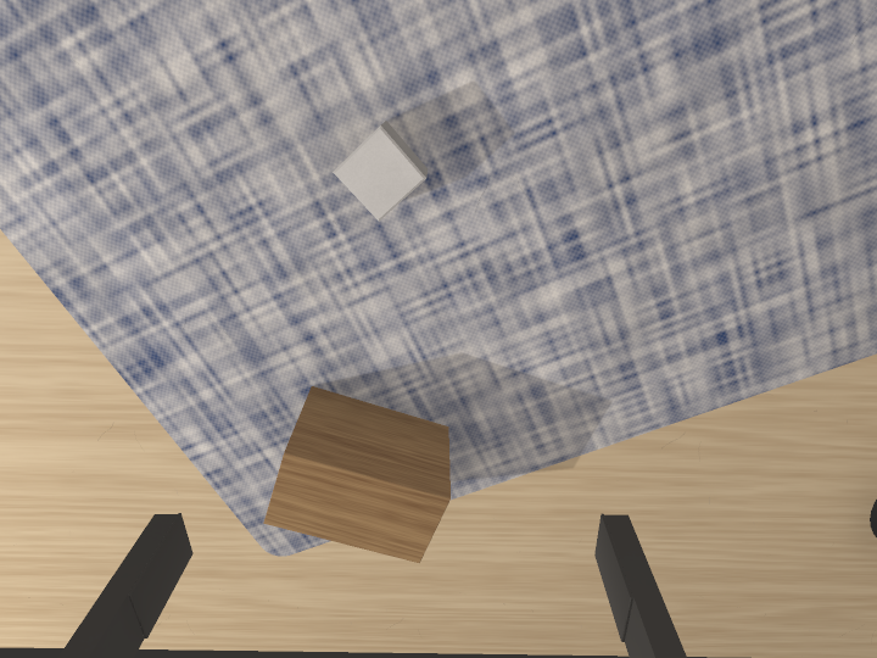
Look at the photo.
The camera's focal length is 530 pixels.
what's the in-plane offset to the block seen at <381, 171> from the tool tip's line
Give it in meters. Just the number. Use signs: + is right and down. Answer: [-0.016, -0.063]
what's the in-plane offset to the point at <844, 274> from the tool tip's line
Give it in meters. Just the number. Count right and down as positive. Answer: [0.232, -0.003]
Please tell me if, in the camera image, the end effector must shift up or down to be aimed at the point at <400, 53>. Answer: up
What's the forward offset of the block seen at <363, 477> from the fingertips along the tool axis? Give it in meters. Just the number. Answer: 0.115
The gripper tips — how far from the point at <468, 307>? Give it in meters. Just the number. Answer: 0.183
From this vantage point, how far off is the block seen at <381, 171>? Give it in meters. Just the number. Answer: 0.237
